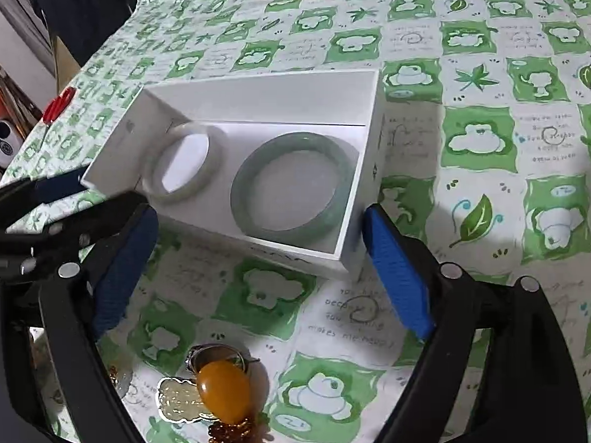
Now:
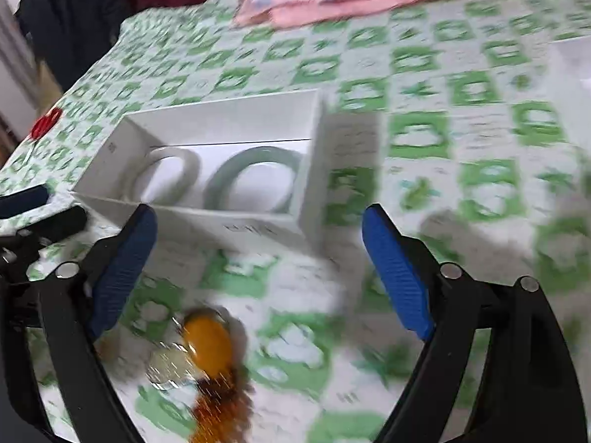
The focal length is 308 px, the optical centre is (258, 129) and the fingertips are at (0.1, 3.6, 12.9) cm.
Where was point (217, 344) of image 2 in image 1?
[233, 386]
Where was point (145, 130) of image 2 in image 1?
[165, 103]
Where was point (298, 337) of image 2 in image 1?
[326, 388]
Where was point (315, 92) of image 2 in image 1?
[358, 72]
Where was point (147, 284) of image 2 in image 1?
[158, 307]
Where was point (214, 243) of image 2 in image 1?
[238, 258]
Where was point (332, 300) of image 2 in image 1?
[369, 347]
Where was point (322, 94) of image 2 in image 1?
[371, 74]
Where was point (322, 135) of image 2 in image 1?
[372, 128]
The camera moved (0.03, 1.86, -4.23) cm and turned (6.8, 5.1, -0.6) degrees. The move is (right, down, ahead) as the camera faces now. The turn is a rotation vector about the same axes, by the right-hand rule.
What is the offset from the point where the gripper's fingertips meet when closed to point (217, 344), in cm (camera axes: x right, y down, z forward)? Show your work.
In image 1: (233, 386)
Lens distortion: too large to triangulate
Estimated depth ≈ 12.4 cm
Right of the camera ≈ -2.0 cm
Down from the camera ≈ 10.7 cm
Offset = (right, down, depth) - fingertips = (-2.0, 10.7, 12.4) - (0.1, 3.6, 12.9) = (-2.1, 7.1, -0.5) cm
Between the fingers? no
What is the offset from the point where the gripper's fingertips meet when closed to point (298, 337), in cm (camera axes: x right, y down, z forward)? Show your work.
In image 1: (326, 388)
Lens distortion: too large to triangulate
Estimated depth ≈ 12.3 cm
Right of the camera ≈ 1.9 cm
Down from the camera ≈ 10.1 cm
Offset = (right, down, depth) - fingertips = (1.9, 10.1, 12.3) - (0.1, 3.6, 12.9) = (1.8, 6.5, -0.6) cm
Between the fingers? no
